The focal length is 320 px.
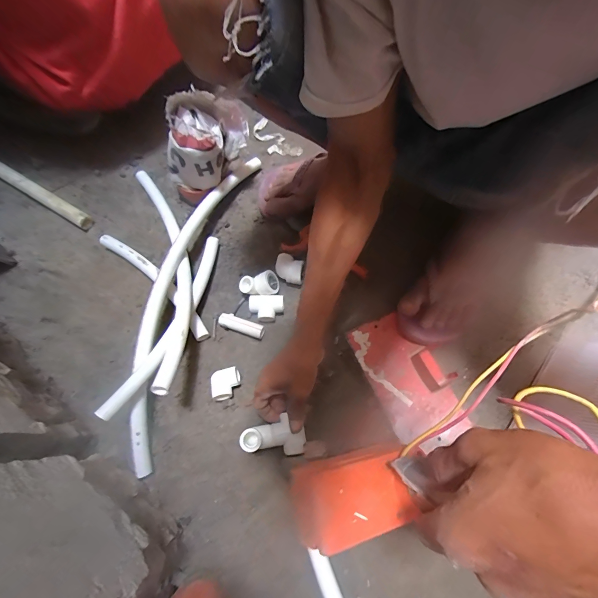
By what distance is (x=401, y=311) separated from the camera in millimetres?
495

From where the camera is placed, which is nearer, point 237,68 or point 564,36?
point 564,36

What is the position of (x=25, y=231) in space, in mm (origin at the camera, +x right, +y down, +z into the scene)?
(-500, -123, 585)

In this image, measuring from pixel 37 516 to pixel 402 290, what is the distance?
1.570ft

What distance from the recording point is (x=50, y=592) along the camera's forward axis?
0.682 feet

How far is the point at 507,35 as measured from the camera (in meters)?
0.19

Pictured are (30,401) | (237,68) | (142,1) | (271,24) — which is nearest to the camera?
(271,24)

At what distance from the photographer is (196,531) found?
1.328 feet

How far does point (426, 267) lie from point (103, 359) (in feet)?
1.72

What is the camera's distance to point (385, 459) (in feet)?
0.84

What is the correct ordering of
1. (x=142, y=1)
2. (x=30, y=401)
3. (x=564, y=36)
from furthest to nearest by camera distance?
1. (x=142, y=1)
2. (x=30, y=401)
3. (x=564, y=36)

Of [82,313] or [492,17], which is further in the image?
[82,313]

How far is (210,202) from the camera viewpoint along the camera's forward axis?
0.55 meters

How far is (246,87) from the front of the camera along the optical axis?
10.18 inches

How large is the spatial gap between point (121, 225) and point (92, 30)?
0.29 metres

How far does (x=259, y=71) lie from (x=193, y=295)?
1.083 ft

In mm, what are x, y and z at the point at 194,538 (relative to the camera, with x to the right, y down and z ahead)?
(-132, 300, 401)

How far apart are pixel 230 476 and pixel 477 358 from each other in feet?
1.32

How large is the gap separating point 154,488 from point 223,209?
1.477 feet

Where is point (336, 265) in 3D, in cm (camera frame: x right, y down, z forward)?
(4.3, -3.8, 36.8)

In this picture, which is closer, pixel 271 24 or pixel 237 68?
pixel 271 24

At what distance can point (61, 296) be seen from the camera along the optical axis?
54.2 centimetres

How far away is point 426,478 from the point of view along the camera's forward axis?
0.726 ft
